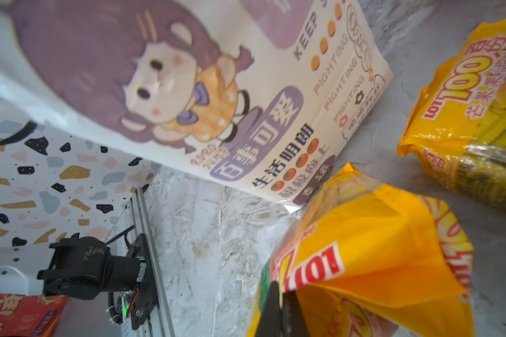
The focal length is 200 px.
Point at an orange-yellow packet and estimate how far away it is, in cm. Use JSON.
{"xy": [486, 135], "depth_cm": 14.1}
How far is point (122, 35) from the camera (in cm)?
9.0
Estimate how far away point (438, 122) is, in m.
0.162
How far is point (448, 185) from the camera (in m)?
0.176
